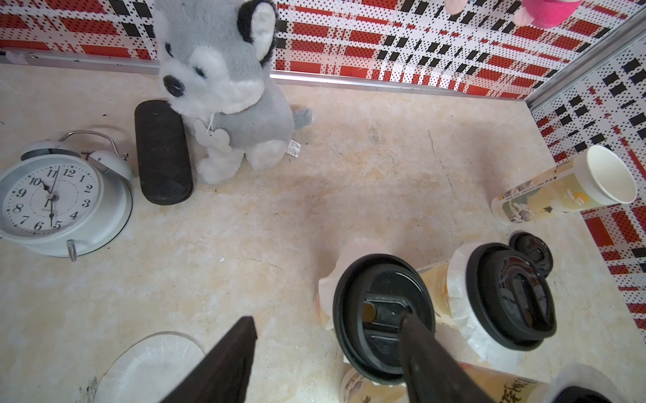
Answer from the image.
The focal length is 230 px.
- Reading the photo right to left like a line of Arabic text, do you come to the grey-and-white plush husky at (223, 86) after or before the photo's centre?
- After.
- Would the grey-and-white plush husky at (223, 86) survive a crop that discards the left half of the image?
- No.
